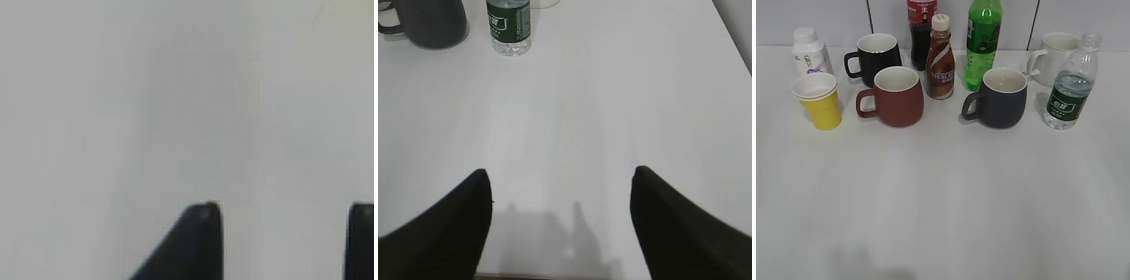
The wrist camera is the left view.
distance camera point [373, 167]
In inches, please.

13.3 in

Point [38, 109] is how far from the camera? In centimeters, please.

38.0 cm

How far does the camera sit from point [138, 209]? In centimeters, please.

33.7 cm

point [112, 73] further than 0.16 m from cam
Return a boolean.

true

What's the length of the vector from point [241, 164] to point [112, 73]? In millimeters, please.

96 mm

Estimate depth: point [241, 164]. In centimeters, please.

34.7 cm

